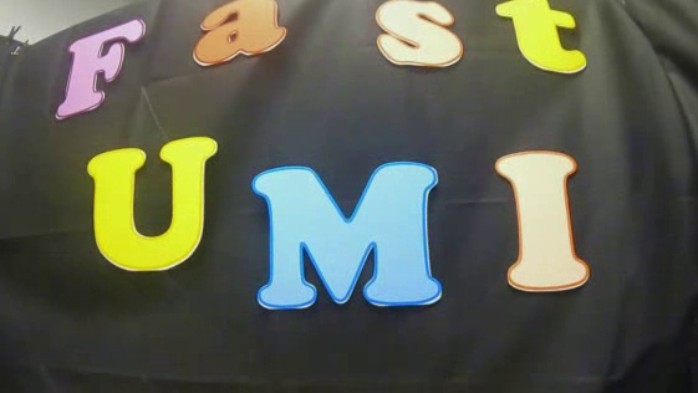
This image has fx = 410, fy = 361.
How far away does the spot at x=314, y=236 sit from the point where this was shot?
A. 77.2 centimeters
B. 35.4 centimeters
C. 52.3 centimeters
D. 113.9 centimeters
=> A
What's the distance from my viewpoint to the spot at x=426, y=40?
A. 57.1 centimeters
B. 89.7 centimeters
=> B
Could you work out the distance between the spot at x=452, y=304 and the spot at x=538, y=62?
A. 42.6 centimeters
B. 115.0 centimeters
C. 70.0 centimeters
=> C
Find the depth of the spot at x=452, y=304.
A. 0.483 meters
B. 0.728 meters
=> B
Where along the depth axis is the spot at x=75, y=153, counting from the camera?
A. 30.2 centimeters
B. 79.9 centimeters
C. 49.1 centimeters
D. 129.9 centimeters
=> B
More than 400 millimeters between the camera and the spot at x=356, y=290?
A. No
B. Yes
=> B
